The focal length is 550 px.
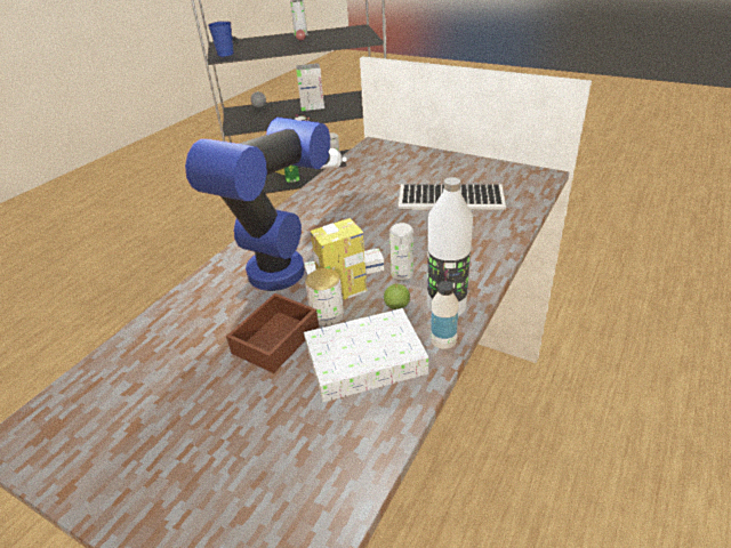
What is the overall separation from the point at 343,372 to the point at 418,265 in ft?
1.408

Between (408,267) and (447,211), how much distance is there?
0.858ft

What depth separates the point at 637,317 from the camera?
93.94 inches

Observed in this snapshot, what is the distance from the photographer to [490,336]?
2.254 meters

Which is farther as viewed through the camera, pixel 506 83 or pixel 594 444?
pixel 594 444

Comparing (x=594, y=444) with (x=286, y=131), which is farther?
(x=594, y=444)

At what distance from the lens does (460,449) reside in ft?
6.280

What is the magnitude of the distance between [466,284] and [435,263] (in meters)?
0.095

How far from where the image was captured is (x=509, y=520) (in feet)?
5.588

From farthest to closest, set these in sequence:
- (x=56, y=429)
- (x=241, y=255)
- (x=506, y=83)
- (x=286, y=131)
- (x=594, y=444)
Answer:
(x=594, y=444) → (x=506, y=83) → (x=241, y=255) → (x=286, y=131) → (x=56, y=429)

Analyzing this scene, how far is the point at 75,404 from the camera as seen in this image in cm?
106.3

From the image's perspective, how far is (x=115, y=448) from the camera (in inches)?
38.48

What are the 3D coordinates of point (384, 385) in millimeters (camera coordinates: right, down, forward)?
(36, 215, 1055)

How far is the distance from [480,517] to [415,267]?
891 mm

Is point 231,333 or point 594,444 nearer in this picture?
point 231,333

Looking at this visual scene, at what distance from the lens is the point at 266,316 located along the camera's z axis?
120.9 centimetres

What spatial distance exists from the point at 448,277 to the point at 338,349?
0.272 m

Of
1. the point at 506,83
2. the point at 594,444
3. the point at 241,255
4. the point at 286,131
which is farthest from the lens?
the point at 594,444

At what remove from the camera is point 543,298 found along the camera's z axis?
6.620 feet

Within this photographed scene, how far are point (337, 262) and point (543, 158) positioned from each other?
87.5 centimetres

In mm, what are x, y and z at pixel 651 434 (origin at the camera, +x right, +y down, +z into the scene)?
(1002, 562, 1918)

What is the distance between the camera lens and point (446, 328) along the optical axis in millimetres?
1091

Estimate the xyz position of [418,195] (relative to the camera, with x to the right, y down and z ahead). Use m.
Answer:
(0.155, -0.229, 1.600)
